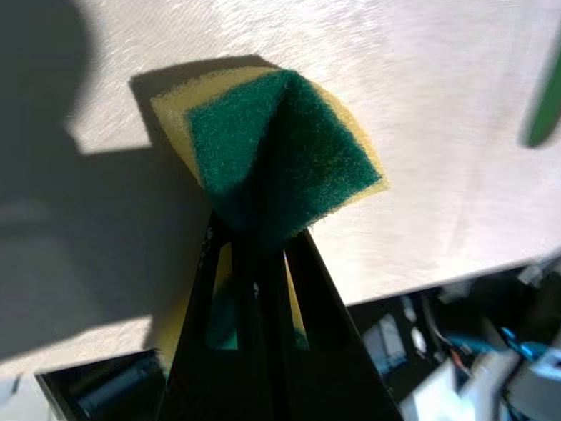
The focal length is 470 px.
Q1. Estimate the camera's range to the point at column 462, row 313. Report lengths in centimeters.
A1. 52.3 cm.

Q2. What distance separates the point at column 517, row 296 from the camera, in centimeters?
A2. 49.9 cm.

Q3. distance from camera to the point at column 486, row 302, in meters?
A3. 0.508 m.

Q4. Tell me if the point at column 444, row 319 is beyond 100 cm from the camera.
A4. Nope.

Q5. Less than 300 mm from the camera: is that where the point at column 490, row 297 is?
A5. Nope.

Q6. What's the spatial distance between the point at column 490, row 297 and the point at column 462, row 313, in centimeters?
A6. 3.3 cm.

